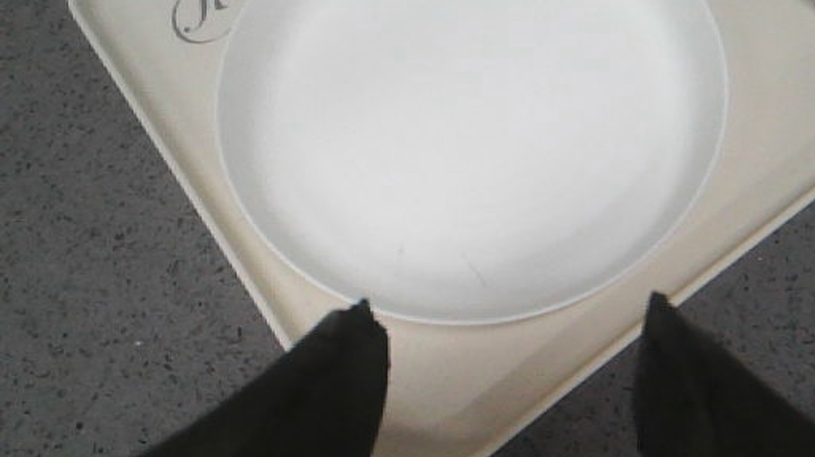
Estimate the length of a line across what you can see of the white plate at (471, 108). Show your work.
True size ≈ 18.3 cm
Edges: (218, 102), (725, 102)
Size in pixels = 725 - 218 = 507 px
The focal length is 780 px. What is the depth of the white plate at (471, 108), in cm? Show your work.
Distance from the camera = focal length · true size / size in pixels = 780 · 18.3 / 507 = 28.2 cm
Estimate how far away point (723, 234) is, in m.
0.27
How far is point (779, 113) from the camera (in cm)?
29.1
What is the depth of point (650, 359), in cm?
11.4
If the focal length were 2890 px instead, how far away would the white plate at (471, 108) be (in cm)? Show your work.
Distance from the camera = focal length · true size / size in pixels = 2890 · 18.3 / 507 = 104.3 cm
